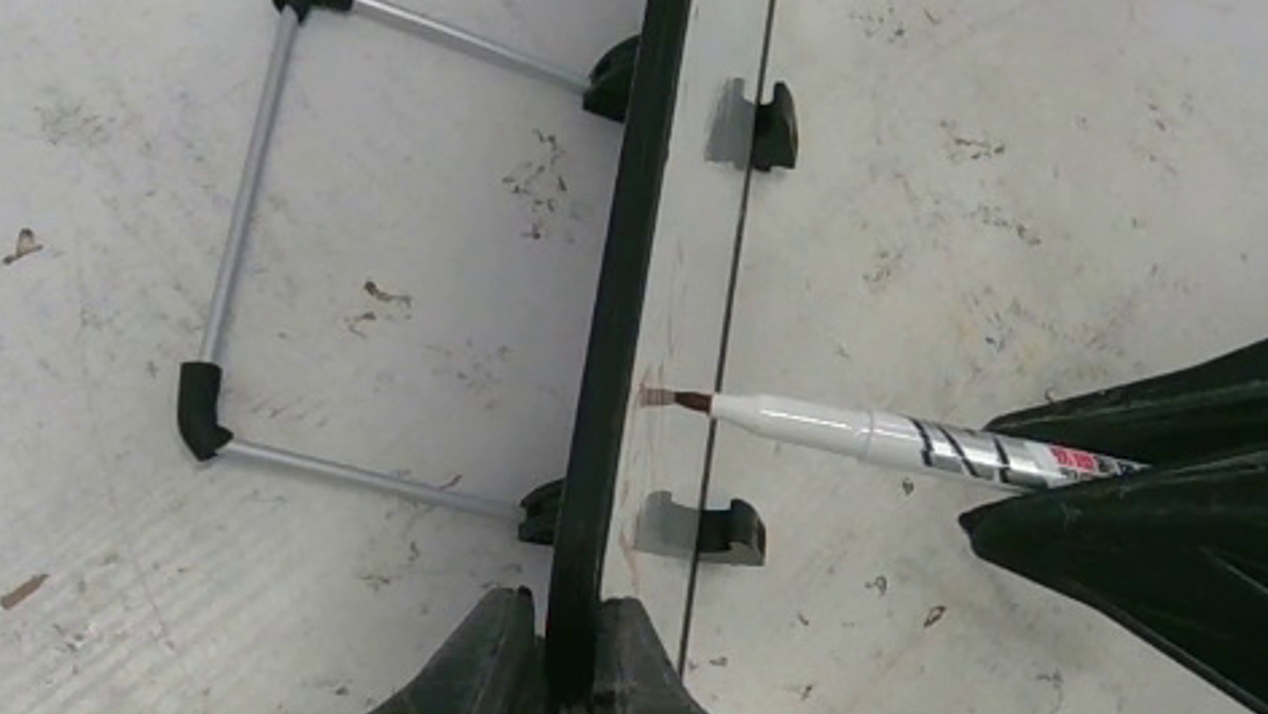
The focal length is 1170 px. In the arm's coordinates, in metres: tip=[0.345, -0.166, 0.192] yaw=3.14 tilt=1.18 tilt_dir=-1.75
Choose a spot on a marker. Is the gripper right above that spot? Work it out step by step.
Marker: pixel (887, 438)
Spot straight below the gripper: (337, 706)
Gap right in the image ≈ 0.072 m
Gap up in the image ≈ 0.041 m
Image right, in the arm's axes = (cos(yaw), sin(yaw)) = (cos(3.14), sin(3.14)) = (-1.000, 0.002)
Image up, in the arm's axes = (-sin(yaw), cos(yaw)) = (-0.002, -1.000)
Move = gap right * image right + gap up * image up = 0.072 * (-1.000, 0.002) + 0.041 * (-0.002, -1.000) = (-0.072, -0.041) m
New position = tip + move = (0.345, -0.166) + (-0.072, -0.041) = (0.273, -0.207) m
Length of the move = sqrt((-0.072)^2 + (-0.041)^2) = 0.083 m
Lined up (within 0.02 m)? 0.083 >= 0.02, so no
